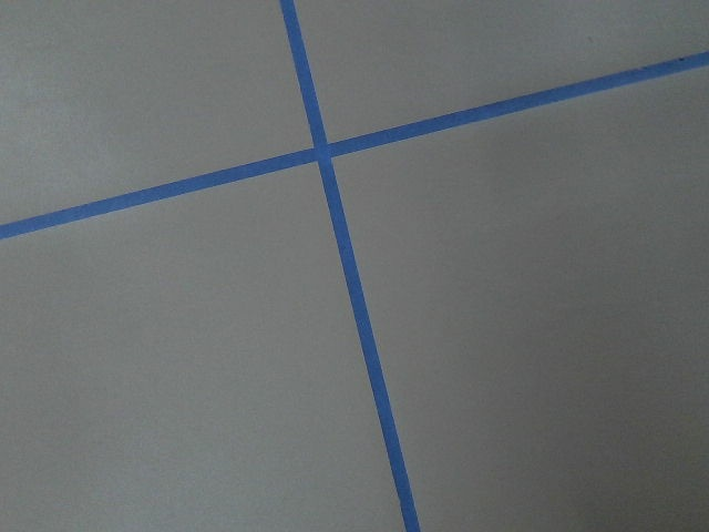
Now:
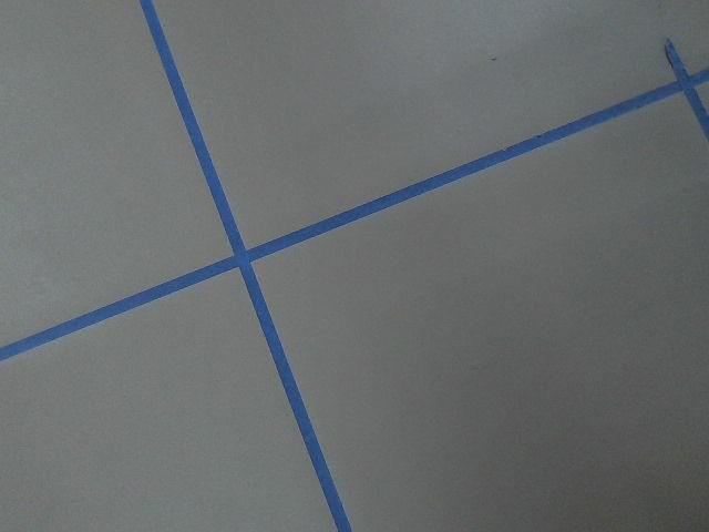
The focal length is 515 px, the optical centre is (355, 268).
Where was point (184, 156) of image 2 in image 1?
[271, 25]
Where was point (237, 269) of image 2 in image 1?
[315, 164]
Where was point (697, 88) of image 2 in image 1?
out of view
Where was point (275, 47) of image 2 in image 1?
out of view
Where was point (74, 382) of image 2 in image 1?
[123, 262]
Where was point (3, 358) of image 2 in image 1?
[48, 225]
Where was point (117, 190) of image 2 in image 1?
[192, 53]
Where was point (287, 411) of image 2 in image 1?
[350, 327]
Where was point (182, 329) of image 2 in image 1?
[246, 221]
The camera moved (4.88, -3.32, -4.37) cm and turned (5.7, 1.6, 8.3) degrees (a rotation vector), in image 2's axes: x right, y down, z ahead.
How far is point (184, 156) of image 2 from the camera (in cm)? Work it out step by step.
Match in image 1: (271, 25)
Lens distortion: small
With the camera's turn undone = (271, 25) rotated by (-5.7, -1.6, -8.3) degrees = (230, 99)
Disparity in y = 99 − 156 = -57 px
Pixels from centre = 99 − 268 = -169 px
Depth = (focal length × move down − pixels from centre × move ahead) ÷ disparity = (515 × (-3.32) − (-169) × (-4.37)) ÷ (-57) = (-1709.8 − 738.53) ÷ (-57) = -2448.33 ÷ (-57) = 43.0 cm
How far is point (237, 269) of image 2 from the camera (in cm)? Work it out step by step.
Match in image 1: (315, 164)
Lens distortion: small
With the camera's turn undone = (315, 164) rotated by (-5.7, -1.6, -8.3) degrees = (290, 224)
Disparity in x = 290 − 237 = 53 px
Pixels from centre = 290 − 355 = -65 px
Depth = (focal length × move right − pixels from centre × move ahead) ÷ disparity = (515 × 4.88 − (-65) × (-4.37)) ÷ 53 = (2513.2 − 284.05) ÷ 53 = 2229.15 ÷ 53 = 42.1 cm
